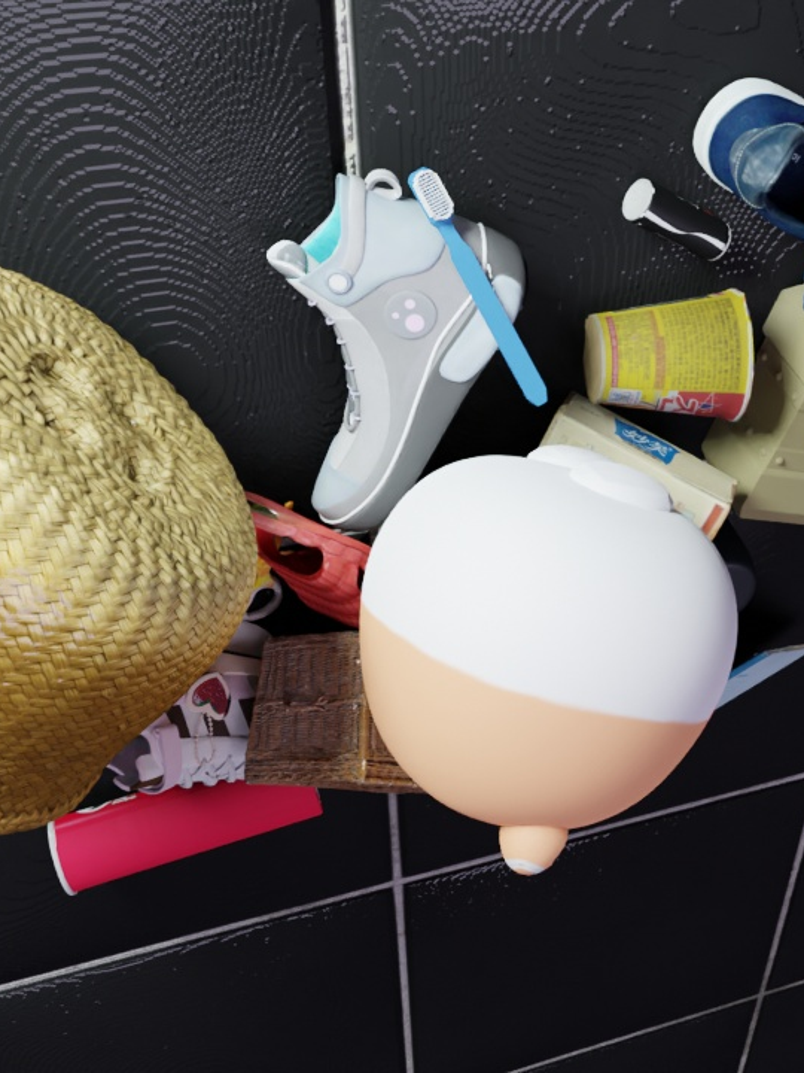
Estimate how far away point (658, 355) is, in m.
0.980
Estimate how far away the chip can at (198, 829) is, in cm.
119.6
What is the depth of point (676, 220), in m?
0.968
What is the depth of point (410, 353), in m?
0.891
